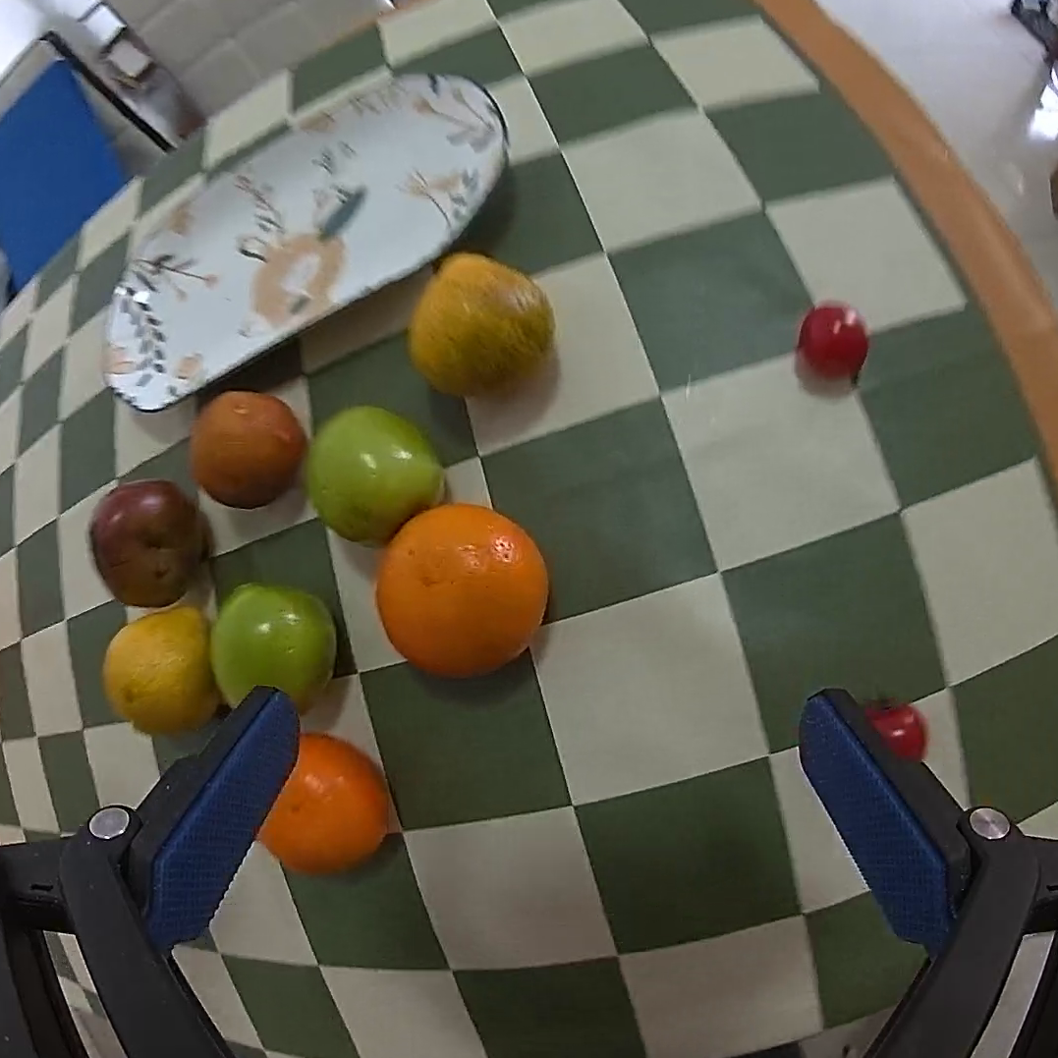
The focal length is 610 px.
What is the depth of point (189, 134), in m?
1.472
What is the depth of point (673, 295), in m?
0.249
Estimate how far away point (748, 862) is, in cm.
20.6
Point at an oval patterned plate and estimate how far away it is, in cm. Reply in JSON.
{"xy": [373, 186], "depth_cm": 29.2}
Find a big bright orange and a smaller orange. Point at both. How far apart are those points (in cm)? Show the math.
Big bright orange: at (461, 581), depth ≈ 20.2 cm
Smaller orange: at (324, 824), depth ≈ 20.3 cm
Difference in the image plane ≈ 11.4 cm
Depth difference = 20.3 - 20.2 = 0.1 cm
Total distance = √(difference in the image plane² + depth difference²) = √(11.4² + 0.1²) = 11.4 cm
